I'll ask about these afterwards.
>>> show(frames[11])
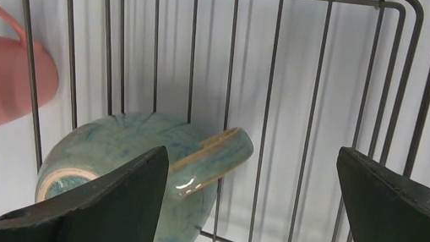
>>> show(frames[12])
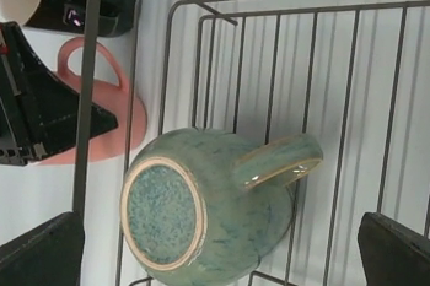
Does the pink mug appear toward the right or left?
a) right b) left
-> b
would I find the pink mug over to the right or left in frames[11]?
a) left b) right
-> a
